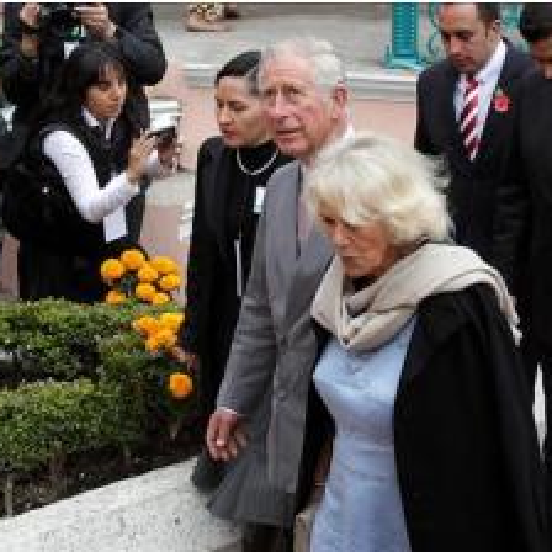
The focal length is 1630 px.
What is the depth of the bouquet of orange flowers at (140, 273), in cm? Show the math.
Opposite edges: (101, 277), (181, 277)
Physical size ≈ 32.2 cm
Size in the image = 181 − 101 = 80 px
Distance from the camera = focal length × physical size / size in the image = 1630 × 32.2 / 80 = 656.1 cm
